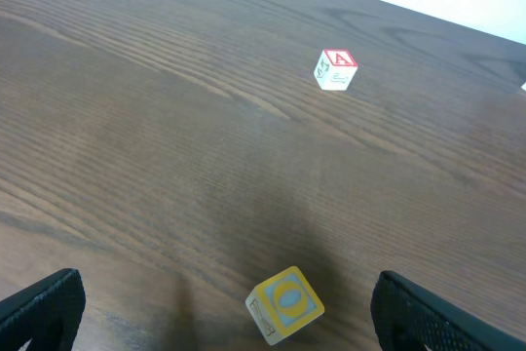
Q: Compute the distance along the gripper's forward axis from the finger tips to the cube at column 284, row 305. In millimetres, please. Number only.
A: 51
Q: Which way is the cube at column 284, row 305, left or right of the gripper jaws?
A: right
